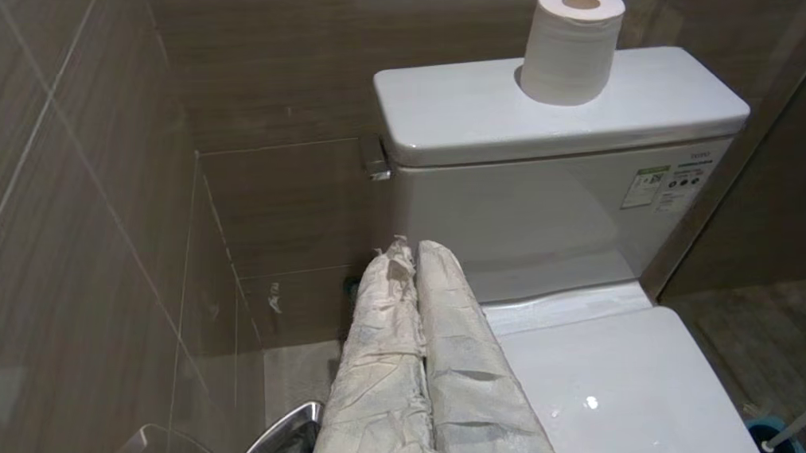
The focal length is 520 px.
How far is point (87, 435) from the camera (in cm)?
36.0
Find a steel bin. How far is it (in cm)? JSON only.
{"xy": [281, 434], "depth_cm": 83.3}
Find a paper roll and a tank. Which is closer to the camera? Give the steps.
Paper roll: at (571, 48), depth ≈ 53.4 cm
Tank: at (559, 189), depth ≈ 62.2 cm
Comparison: 53.4 < 62.2
Closer: paper roll
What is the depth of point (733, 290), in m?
1.279
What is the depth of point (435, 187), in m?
0.591
